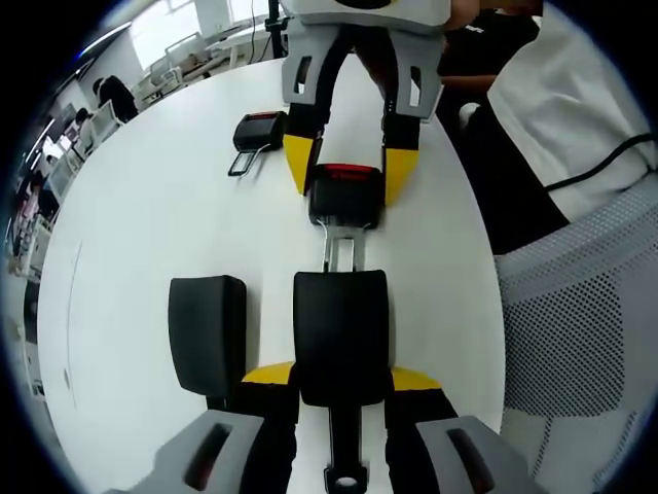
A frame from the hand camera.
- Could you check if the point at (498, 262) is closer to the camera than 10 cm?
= no
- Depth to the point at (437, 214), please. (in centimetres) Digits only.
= 15.9
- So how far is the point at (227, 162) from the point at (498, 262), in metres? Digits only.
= 0.261
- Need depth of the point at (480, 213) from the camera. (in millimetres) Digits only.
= 162
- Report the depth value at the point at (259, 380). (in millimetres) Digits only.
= 83
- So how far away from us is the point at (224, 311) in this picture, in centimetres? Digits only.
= 10.7
